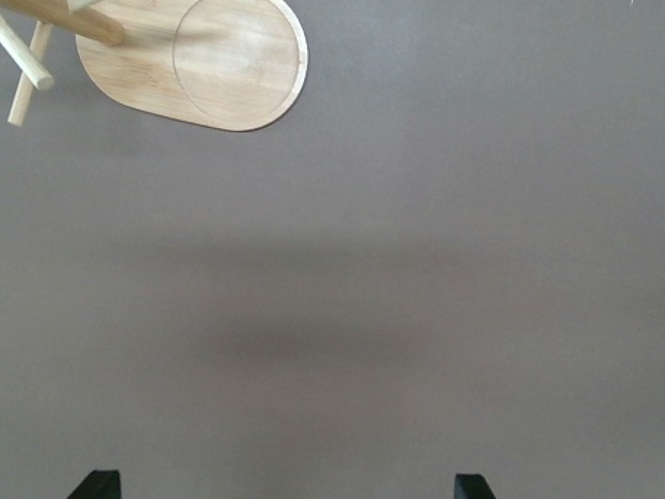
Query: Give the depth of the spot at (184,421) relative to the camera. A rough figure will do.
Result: The spot at (184,421) sits about 631 millimeters away.
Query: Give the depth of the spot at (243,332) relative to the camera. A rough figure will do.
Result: The spot at (243,332) sits about 607 millimeters away.
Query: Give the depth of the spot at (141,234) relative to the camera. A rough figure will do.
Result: The spot at (141,234) sits about 582 millimeters away.
